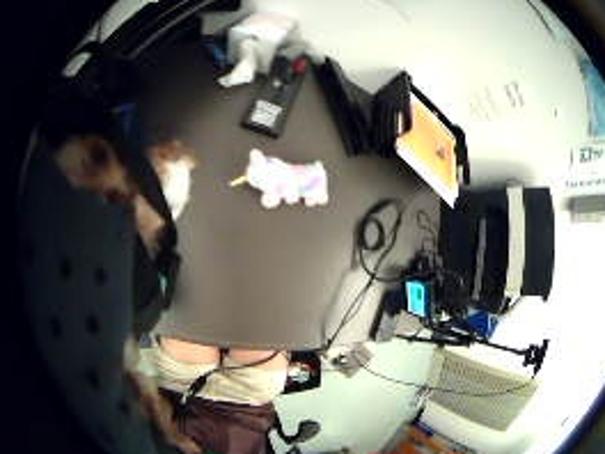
So how far away from us is the spot at pixel (406, 104) in this picture? Say it as you would aloud.
=> Two hundred eighty-nine millimetres.
The spot at pixel (207, 186) closer than 160 millimetres to the lens?
=> No.
Estimate the distance from the camera to the spot at pixel (358, 319). Say it as you would aloud.
=> Three hundred eighty-seven millimetres.
